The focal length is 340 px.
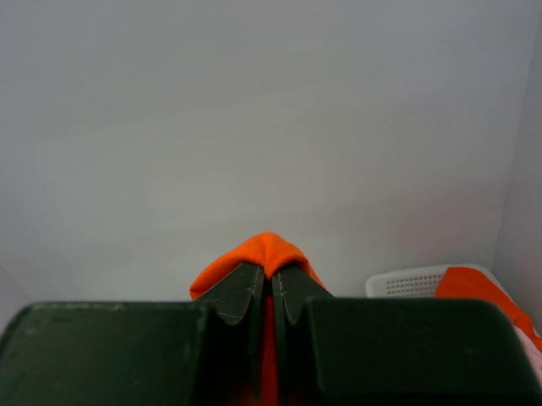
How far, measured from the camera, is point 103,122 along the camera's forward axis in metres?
0.619

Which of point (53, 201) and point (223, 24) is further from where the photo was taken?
point (53, 201)

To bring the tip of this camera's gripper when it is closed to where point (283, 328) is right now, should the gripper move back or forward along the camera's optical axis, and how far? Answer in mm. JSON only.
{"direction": "back", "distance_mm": 76}

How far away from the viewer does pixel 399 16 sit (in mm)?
516

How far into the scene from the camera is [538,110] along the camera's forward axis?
1.807ft

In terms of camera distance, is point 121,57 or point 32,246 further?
point 32,246

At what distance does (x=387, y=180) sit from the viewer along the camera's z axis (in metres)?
0.667

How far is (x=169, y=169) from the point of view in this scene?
2.190 ft

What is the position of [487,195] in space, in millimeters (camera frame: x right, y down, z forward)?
(451, -12, 679)

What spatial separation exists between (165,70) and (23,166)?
37.2 cm

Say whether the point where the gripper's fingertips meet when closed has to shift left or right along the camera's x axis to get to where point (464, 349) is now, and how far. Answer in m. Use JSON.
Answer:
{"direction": "right", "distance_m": 0.018}

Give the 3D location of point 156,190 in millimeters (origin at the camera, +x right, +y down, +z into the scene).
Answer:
(-233, -23, 694)

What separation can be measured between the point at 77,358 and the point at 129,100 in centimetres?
64.1

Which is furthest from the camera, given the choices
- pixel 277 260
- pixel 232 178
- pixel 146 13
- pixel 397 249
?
pixel 397 249

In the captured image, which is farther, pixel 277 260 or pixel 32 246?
pixel 32 246

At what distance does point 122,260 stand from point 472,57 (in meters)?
0.828

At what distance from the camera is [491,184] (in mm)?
665

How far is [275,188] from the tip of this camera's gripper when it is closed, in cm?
53.7

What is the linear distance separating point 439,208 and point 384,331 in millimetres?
752

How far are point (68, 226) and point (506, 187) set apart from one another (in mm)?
944

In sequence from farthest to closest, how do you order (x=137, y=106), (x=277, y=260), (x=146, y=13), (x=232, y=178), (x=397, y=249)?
(x=397, y=249) → (x=232, y=178) → (x=137, y=106) → (x=146, y=13) → (x=277, y=260)

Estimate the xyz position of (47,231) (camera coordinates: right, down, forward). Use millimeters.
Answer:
(-509, 68, 760)

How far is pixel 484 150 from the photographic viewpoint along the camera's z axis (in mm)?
627

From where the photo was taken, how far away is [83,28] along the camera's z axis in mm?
535

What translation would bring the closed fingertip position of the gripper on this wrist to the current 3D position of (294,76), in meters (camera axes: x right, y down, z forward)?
(0.045, -0.234, 0.419)

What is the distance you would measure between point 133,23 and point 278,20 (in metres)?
0.232

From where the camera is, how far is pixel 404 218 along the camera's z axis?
0.714 metres
